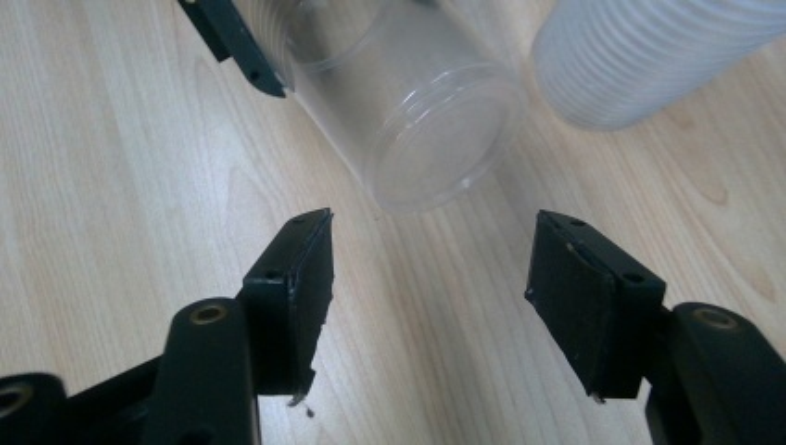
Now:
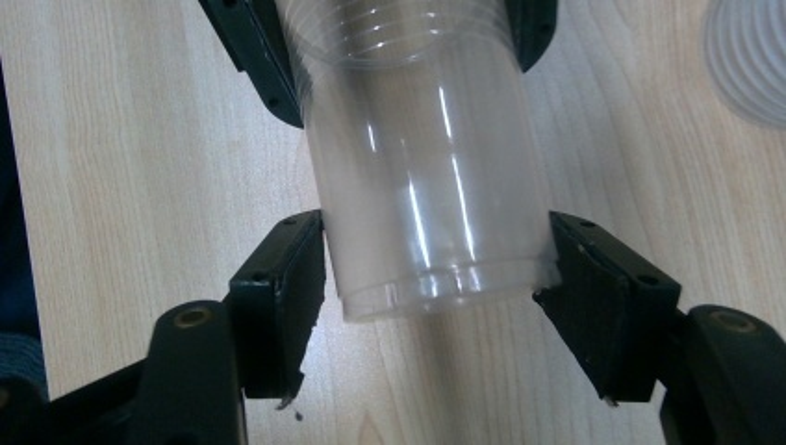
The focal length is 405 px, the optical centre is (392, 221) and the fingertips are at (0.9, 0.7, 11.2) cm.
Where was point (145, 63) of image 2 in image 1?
[83, 155]
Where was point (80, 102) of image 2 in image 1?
[26, 196]
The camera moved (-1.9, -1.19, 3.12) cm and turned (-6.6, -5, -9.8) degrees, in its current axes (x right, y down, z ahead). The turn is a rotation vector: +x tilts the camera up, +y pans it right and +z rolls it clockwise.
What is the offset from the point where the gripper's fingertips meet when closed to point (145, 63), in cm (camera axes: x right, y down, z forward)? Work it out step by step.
Match in image 1: (83, 155)
Lens distortion: small
With the camera's turn undone = (83, 155) rotated by (6.6, 5, 9.8) degrees = (146, 64)
Parallax in x = 146 - 145 = 1 px, too small to triangulate
Estimated depth ≈ 16.6 cm
Right of the camera = (x - centre x) × depth / focal length = (145 - 392) × 16.6 / 405 = -10.1 cm
Down from the camera = (y - centre y) × depth / focal length = (63 - 221) × 16.6 / 405 = -6.5 cm
Offset = (right, down, depth) - fingertips = (-10.1, -6.5, 16.6) - (0.9, 0.7, 11.2) = (-11.0, -7.2, 5.4) cm
Between the fingers? no
